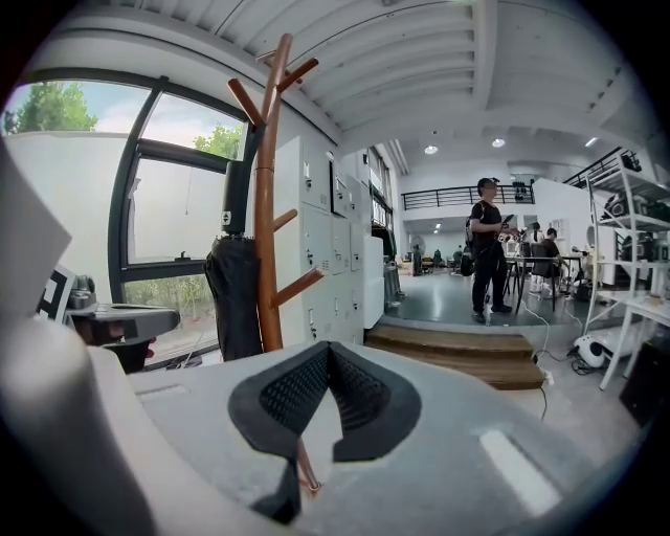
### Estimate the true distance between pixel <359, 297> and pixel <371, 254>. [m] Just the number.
0.49

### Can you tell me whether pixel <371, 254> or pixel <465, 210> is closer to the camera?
pixel <371, 254>

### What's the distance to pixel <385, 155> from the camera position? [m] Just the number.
4.84

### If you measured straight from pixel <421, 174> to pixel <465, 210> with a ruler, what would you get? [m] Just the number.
2.15

